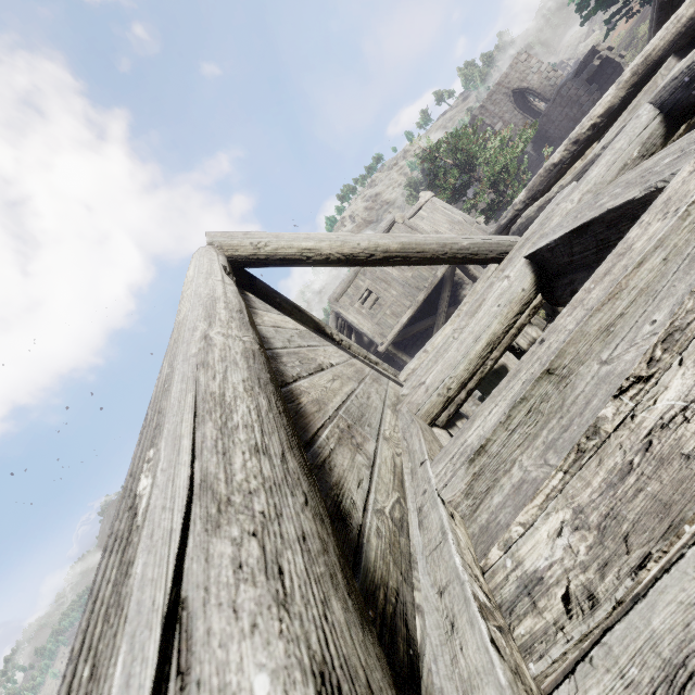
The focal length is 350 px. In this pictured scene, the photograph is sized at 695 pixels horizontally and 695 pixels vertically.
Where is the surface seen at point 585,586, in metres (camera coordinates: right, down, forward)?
(0.62, 0.62, 0.90)

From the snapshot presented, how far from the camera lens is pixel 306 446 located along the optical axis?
1.60m

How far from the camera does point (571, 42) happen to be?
74.2 m

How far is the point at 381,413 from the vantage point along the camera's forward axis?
3346 mm

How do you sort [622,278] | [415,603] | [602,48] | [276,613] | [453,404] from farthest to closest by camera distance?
[602,48] → [453,404] → [622,278] → [415,603] → [276,613]

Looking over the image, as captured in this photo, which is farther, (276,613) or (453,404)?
(453,404)

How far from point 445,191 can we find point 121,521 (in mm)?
21011

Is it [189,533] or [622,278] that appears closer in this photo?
[189,533]

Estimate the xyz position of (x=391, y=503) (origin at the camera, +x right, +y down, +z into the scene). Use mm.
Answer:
(210, 743, 1657)

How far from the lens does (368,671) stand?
464 mm

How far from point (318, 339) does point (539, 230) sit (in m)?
3.04

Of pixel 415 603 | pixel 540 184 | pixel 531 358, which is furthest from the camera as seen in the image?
pixel 540 184

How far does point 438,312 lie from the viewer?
14875 mm

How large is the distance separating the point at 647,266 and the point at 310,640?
1.87 meters

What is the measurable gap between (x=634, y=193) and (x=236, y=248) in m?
3.80

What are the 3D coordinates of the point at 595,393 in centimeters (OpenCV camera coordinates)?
(94, 17, 131)

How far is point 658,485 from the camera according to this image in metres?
0.92

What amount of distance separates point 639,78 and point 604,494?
7.46 meters

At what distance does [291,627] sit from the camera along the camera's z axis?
44cm

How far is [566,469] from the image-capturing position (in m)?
1.24

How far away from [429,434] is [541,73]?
35.4 m

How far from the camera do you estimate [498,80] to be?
27.3 meters

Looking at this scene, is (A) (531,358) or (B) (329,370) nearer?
(A) (531,358)
